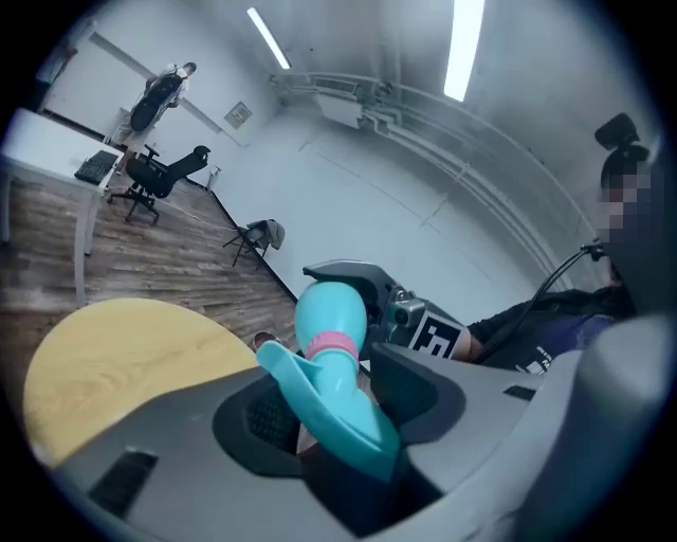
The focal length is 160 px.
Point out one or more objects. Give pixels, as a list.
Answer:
- pink collar (330, 344)

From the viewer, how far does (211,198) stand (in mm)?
3443

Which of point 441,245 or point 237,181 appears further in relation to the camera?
point 237,181

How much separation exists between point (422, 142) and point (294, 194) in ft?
7.860

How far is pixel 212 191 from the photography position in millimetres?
3732

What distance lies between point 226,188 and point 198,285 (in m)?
3.496

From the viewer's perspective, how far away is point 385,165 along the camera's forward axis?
250.8 cm

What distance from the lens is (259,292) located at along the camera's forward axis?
7.293ft

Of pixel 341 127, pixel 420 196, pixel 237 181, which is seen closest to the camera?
pixel 420 196

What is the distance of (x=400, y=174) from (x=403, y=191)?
34.2 cm

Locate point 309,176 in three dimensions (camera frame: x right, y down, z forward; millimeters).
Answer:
(-590, -1846, 2887)

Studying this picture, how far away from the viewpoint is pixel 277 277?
9.545ft

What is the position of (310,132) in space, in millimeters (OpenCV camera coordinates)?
(-657, -3127, 2982)

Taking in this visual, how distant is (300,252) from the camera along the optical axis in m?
2.818

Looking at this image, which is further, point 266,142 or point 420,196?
point 266,142

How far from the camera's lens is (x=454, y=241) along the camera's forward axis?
217.1 cm

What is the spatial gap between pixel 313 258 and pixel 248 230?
116.2 centimetres

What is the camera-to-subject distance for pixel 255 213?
316.7 cm
